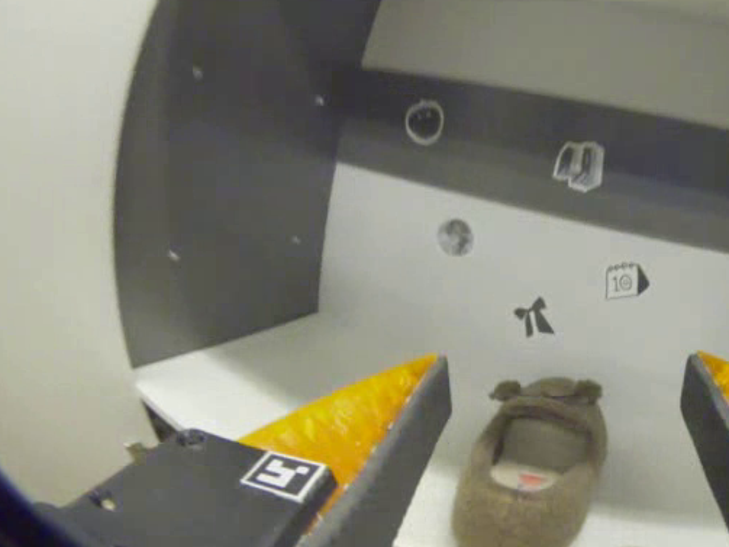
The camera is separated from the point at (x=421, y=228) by 485 millimetres.
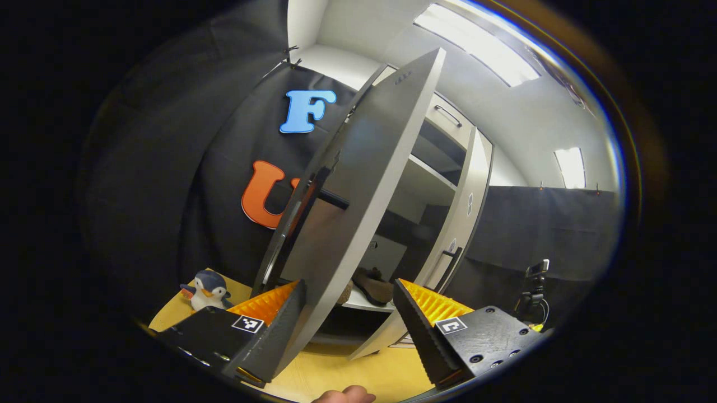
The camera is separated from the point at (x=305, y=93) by 754 millimetres.
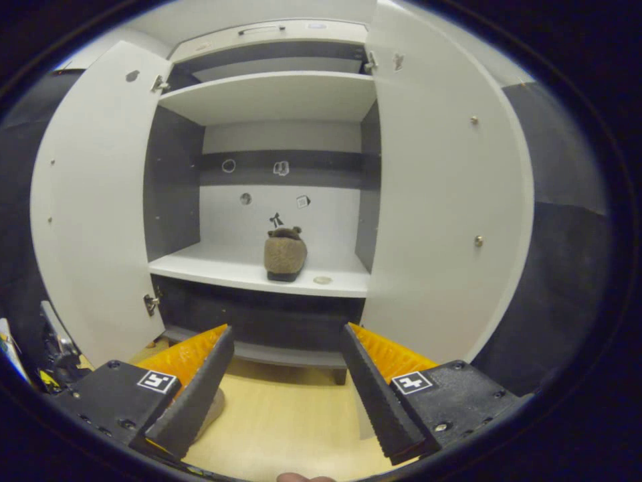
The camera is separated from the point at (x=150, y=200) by 362 millimetres.
